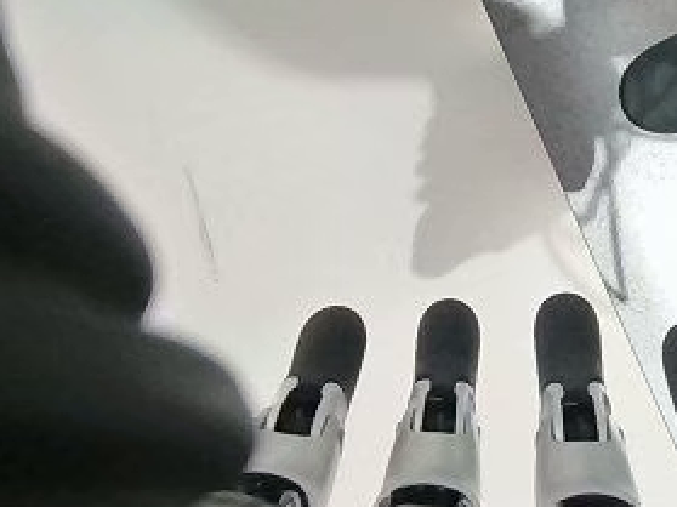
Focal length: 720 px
- farther item, pixel (442, 115) vs pixel (505, 127): pixel (505, 127)
- pixel (328, 115) distance from lens: 266 mm
- depth of pixel (501, 166): 403 mm
- camera-to-pixel (394, 6) distance: 359 mm
- pixel (479, 86) distance from lens: 423 mm
- measured depth of pixel (428, 35): 387 mm
- Distance (pixel (505, 127), pixel (394, 6)): 114 mm
- Euclidean distance pixel (328, 115) to pixel (479, 86): 185 mm
